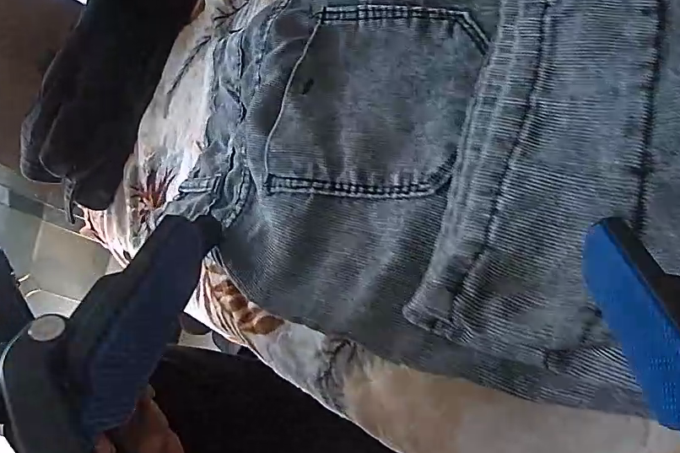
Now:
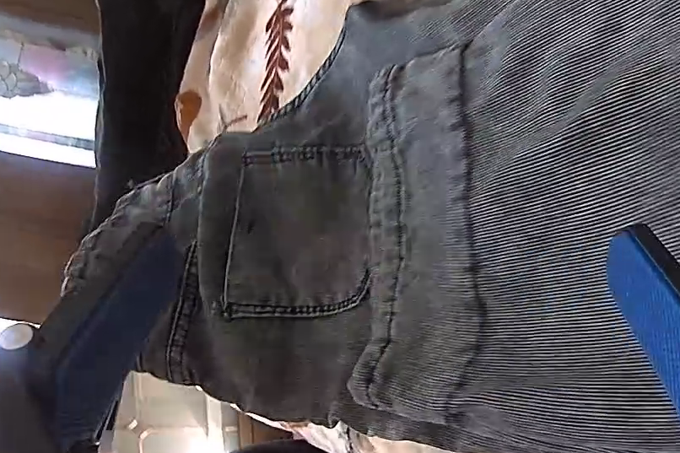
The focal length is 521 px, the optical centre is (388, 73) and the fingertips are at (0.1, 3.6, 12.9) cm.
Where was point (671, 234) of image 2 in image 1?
out of view
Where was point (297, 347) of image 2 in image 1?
[323, 232]
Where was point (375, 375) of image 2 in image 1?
[466, 286]
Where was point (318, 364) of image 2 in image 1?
[345, 255]
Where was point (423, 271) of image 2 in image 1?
[559, 164]
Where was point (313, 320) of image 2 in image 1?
[353, 201]
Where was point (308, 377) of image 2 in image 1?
[326, 270]
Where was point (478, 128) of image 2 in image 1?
[677, 19]
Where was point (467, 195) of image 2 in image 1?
[652, 85]
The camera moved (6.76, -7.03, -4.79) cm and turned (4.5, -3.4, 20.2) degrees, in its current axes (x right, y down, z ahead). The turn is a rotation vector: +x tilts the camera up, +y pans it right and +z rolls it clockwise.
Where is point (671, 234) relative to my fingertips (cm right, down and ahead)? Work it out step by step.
In image 1: out of view, so can't triangulate
Depth by eye ≈ 13.6 cm
Right of the camera ≈ 8.6 cm
Down from the camera ≈ 4.9 cm
From the fingertips = (right, down, depth) - fingertips = (8.6, 4.9, 13.6) - (0.1, 3.6, 12.9) = (8.5, 1.3, 0.7) cm
Between the fingers? no
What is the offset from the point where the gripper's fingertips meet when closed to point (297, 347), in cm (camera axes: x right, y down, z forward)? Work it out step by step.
In image 1: (323, 232)
Lens distortion: too large to triangulate
Depth by eye ≈ 25.6 cm
Right of the camera ≈ -5.0 cm
Down from the camera ≈ 15.1 cm
From the fingertips = (right, down, depth) - fingertips = (-5.0, 15.1, 25.6) - (0.1, 3.6, 12.9) = (-5.1, 11.5, 12.7) cm
Between the fingers? no
